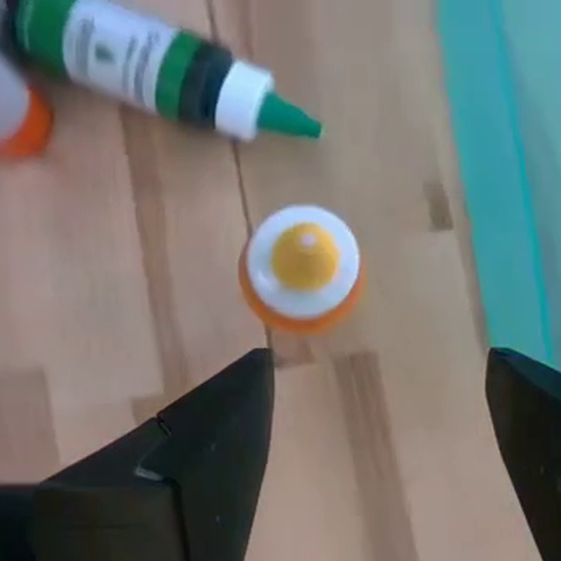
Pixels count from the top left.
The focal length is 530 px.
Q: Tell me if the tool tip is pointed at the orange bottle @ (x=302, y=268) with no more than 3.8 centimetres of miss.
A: Yes.
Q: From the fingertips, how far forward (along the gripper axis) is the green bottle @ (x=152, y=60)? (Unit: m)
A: Approx. 0.109 metres.
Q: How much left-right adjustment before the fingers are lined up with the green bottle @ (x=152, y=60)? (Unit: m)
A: 0.080 metres to the left.
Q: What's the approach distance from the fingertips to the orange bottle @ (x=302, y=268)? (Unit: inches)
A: Roughly 0.7 inches ahead of the tips.
